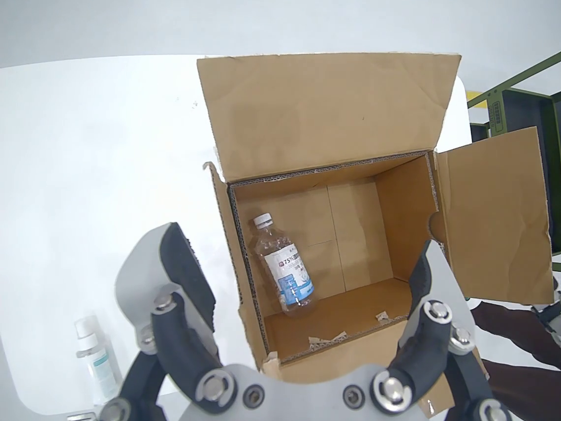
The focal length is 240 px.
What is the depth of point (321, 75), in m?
0.241
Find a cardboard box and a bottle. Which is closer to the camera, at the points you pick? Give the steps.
Cardboard box: at (327, 142), depth ≈ 28.4 cm
Bottle: at (276, 250), depth ≈ 38.7 cm
Compare the depths: 28.4 < 38.7
Closer to the camera: cardboard box
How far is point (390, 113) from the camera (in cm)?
29.0
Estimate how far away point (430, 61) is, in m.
0.269
